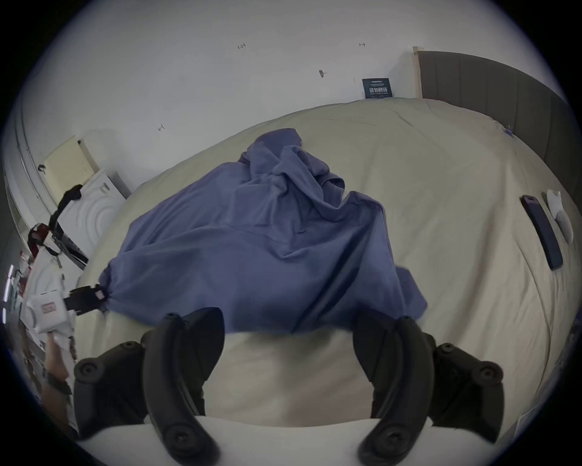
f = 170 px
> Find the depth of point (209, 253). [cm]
22.9 centimeters.
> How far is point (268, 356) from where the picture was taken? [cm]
12.0 centimeters.
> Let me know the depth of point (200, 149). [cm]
88.5 centimeters.
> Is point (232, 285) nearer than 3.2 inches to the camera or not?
No.
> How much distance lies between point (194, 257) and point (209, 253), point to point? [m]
0.031 meters.
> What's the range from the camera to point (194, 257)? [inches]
9.2 inches.
